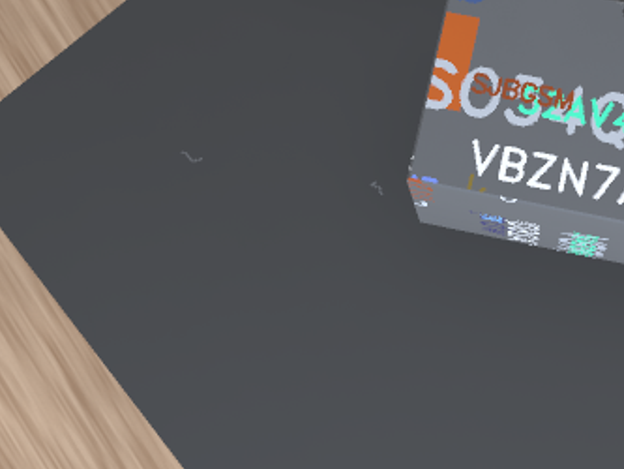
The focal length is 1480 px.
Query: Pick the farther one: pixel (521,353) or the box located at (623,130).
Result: Pixel (521,353).
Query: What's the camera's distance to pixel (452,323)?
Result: 19.7 inches.
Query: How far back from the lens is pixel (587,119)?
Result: 17.1 inches.
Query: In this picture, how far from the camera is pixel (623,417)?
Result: 19.2 inches.
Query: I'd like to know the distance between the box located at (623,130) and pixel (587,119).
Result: 0.4 inches.
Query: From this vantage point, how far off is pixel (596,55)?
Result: 17.2 inches.
